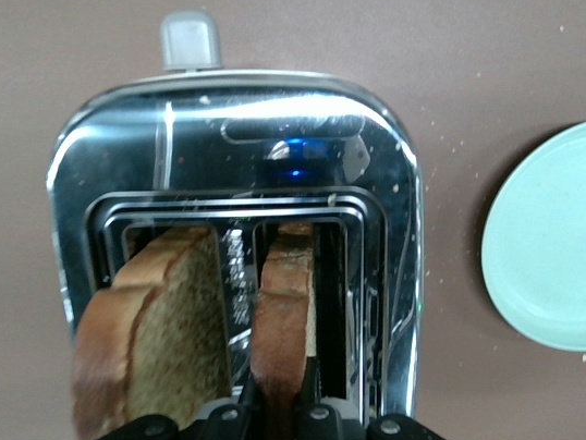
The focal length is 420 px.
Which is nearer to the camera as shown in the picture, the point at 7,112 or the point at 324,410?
the point at 324,410

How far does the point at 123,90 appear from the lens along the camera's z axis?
15.9cm

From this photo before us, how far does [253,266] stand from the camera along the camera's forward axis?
0.565ft

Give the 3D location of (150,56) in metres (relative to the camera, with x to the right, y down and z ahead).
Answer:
(-0.107, -0.124, 0.322)

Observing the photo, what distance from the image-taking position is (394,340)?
0.590 feet

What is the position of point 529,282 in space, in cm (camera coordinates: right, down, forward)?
(20.4, 5.4, 35.4)

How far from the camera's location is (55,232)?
17.0cm

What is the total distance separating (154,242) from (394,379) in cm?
12.1

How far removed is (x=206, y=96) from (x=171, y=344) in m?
0.097

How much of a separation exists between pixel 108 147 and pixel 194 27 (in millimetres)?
76

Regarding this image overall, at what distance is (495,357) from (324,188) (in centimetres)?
31.7

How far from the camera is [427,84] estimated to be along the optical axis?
12.65 inches

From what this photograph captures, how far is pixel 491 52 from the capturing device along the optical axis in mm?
314

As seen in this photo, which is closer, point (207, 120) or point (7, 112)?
point (207, 120)

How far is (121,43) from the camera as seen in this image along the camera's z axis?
0.320 metres

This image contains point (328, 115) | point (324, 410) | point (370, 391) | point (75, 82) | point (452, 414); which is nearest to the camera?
point (324, 410)

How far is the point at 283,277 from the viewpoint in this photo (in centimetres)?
14.4

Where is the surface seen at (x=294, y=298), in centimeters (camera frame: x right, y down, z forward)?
(0.1, 2.6, 13.7)

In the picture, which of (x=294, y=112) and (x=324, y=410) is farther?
(x=294, y=112)

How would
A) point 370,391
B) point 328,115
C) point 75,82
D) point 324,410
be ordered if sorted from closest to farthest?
point 324,410 < point 328,115 < point 370,391 < point 75,82

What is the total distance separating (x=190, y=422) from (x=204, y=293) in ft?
0.185

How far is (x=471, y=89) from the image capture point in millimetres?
321

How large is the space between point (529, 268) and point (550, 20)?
19.7 cm
